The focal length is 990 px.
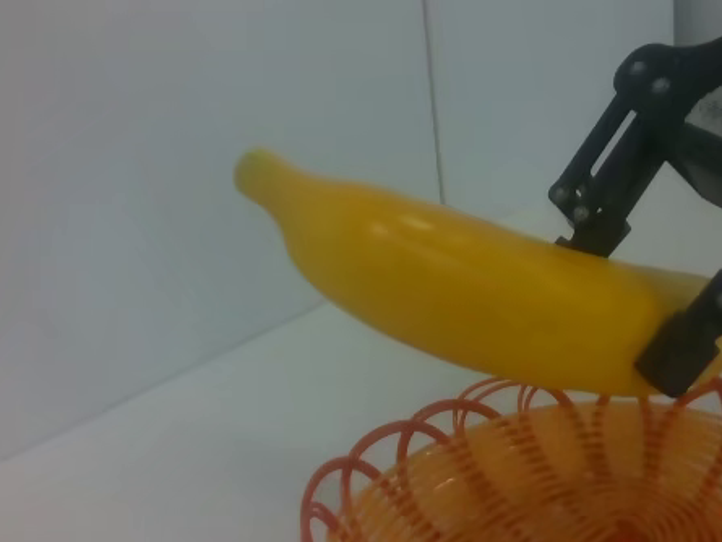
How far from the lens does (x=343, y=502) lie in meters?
0.302

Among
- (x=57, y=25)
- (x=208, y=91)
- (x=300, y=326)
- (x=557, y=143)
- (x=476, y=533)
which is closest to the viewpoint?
(x=476, y=533)

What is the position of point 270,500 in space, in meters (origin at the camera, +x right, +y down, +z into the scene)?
(-0.037, 0.094, 0.401)

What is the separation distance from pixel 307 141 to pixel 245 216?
6.3 centimetres

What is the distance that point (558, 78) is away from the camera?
781mm

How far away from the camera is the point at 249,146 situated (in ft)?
1.795

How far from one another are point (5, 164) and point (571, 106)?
49.5 cm

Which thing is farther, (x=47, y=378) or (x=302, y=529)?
(x=47, y=378)

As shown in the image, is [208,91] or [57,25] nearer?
[57,25]

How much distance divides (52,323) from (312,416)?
0.434 feet

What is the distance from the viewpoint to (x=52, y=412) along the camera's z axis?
47.9 cm

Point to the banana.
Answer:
[450, 284]

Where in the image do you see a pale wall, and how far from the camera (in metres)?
(111, 137), 0.480 metres

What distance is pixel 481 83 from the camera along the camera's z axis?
705 millimetres

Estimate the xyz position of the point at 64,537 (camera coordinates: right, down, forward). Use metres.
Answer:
(-0.119, 0.107, 0.393)

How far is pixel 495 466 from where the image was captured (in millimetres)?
345

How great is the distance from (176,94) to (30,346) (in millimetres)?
146

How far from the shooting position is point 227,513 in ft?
1.297

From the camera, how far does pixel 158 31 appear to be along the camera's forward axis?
49.1 centimetres
